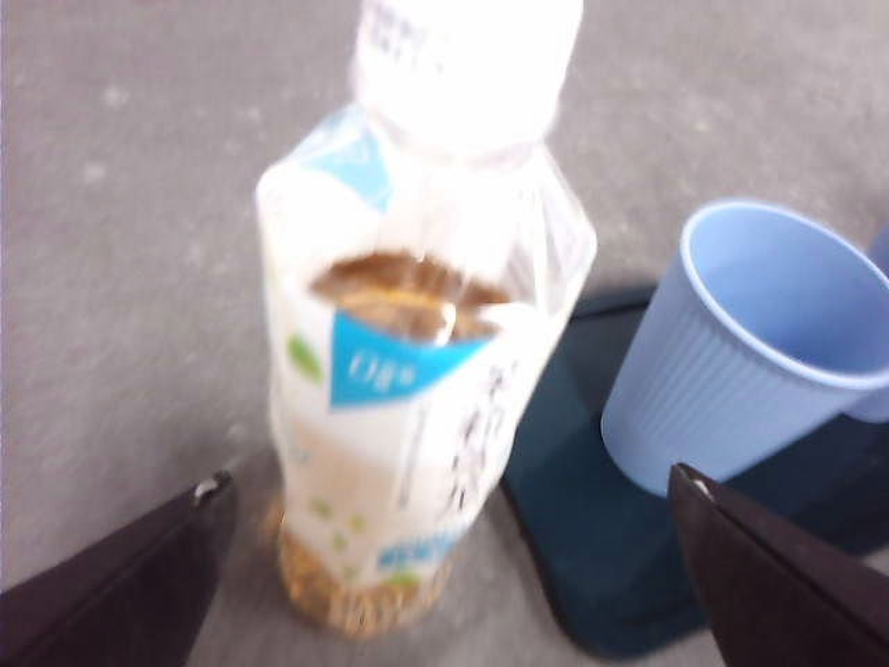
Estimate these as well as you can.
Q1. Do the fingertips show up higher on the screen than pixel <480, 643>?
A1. Yes.

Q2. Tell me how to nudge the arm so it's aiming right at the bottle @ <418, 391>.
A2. That's 0.007 meters to the left and 0.024 meters up.

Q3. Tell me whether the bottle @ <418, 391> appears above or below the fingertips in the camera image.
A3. The bottle @ <418, 391> appears above the fingertips in the camera image.

